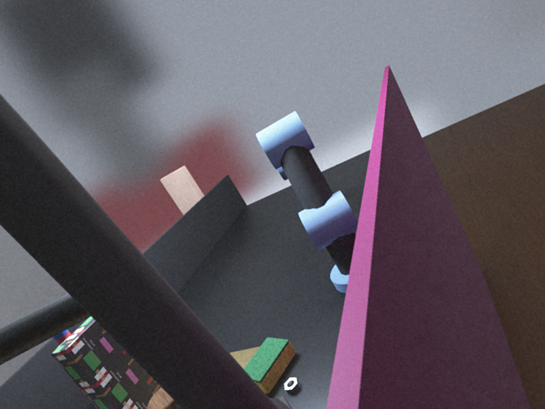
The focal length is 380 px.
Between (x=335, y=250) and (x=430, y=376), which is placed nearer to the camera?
(x=430, y=376)

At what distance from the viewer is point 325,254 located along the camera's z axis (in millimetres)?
1153

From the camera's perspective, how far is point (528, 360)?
1.47 meters

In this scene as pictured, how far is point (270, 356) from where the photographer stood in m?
0.78

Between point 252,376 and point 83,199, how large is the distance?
56.0 cm

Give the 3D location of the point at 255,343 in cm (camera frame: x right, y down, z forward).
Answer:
(-4.3, 34.2, 93.2)

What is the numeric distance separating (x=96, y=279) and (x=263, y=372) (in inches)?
20.34

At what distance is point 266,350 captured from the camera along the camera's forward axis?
811 millimetres

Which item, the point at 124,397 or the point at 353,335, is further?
the point at 124,397

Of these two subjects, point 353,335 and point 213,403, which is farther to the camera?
point 213,403

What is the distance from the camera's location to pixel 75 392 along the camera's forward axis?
42.67 inches

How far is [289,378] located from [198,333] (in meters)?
0.42

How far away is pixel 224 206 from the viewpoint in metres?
2.08

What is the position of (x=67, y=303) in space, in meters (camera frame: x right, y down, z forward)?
(-0.294, 0.141, 0.542)

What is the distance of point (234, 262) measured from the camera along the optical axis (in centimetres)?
151.6

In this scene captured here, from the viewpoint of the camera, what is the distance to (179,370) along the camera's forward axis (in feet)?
1.19

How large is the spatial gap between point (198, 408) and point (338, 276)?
1.976 ft
